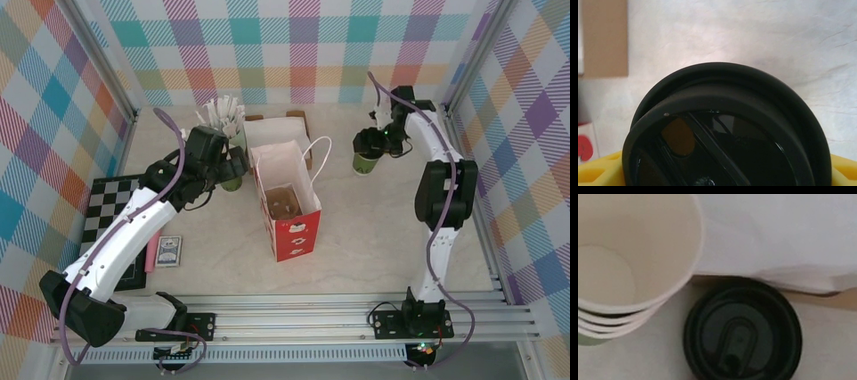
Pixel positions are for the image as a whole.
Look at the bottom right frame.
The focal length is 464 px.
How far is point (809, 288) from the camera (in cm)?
38.0
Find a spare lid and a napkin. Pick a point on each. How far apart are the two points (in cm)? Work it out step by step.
Spare lid: pixel (742, 337), depth ≈ 36.3 cm
Napkin: pixel (800, 195), depth ≈ 38.8 cm
Offset across the image ≈ 12.8 cm
Depth offset = 38.8 - 36.3 = 2.5 cm
Total distance = √(offset across the image² + depth offset²) = √(12.8² + 2.5²) = 13.0 cm
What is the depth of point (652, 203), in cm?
25.7
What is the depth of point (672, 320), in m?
0.375
